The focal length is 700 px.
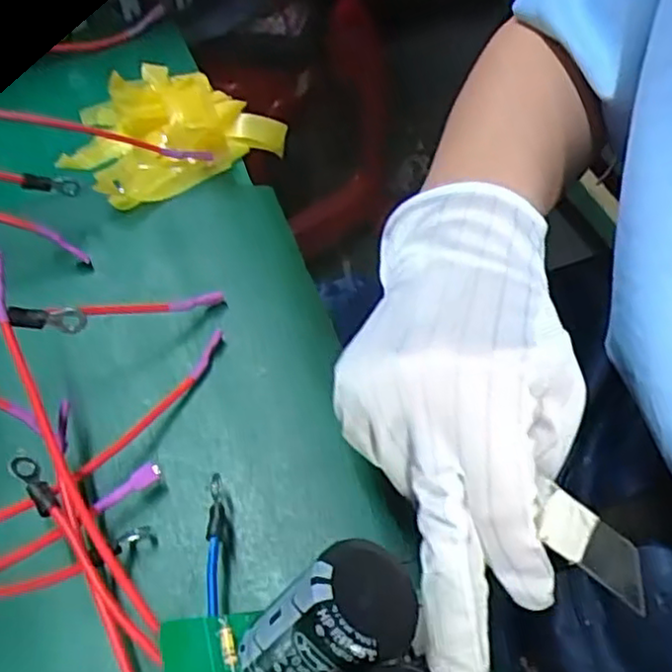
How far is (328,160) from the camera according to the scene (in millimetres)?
1231

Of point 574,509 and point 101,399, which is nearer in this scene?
point 574,509

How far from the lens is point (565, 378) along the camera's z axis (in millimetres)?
241

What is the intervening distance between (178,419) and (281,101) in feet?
2.674

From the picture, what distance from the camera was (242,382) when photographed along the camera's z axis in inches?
13.05

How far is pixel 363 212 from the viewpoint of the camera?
48.82 inches

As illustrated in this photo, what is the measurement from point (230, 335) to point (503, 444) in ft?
0.536

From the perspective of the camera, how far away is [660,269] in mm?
283

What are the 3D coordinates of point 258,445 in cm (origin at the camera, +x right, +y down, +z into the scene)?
(-3.5, 4.9, 31.0)

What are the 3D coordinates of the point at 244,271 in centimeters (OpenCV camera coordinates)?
(-4.7, -3.4, 36.1)

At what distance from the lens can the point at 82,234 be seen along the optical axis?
1.219ft

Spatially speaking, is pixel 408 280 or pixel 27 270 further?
pixel 27 270

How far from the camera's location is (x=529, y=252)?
0.881ft

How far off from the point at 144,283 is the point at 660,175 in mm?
249

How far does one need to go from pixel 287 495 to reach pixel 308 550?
2.5 cm

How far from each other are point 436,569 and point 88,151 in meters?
0.306

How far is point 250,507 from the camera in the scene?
0.294 m

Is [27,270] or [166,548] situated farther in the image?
[27,270]

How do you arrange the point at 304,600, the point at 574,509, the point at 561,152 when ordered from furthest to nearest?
the point at 561,152 → the point at 574,509 → the point at 304,600

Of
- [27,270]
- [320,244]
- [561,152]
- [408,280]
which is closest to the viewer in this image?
[408,280]

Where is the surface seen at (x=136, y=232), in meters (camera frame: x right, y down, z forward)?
(-0.106, -0.055, 0.370)

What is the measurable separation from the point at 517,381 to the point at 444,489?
4.2 cm

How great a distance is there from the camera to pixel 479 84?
1.203 ft
